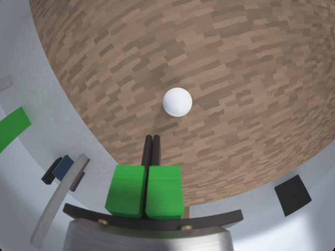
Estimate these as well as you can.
the spot at pixel (259, 72) depth value:
15.3 centimetres.
d(the ball at (177, 101), the spot at pixel (259, 72)):
14.2 centimetres.
foreground pick, the ball at (177, 101) vs the spot at pixel (70, 129):
The ball at (177, 101).
dist the spot at pixel (191, 40) to the spot at pixel (245, 63):
8.5 centimetres.
range the spot at pixel (237, 61) to the spot at pixel (70, 129):
187.2 centimetres.
the spot at pixel (245, 63) distance from lens:
15.1 centimetres.
dist the spot at pixel (222, 157) to the spot at pixel (214, 119):
9.4 centimetres.
farther of the spot at pixel (222, 157) and the spot at pixel (237, 61):
The spot at pixel (222, 157).
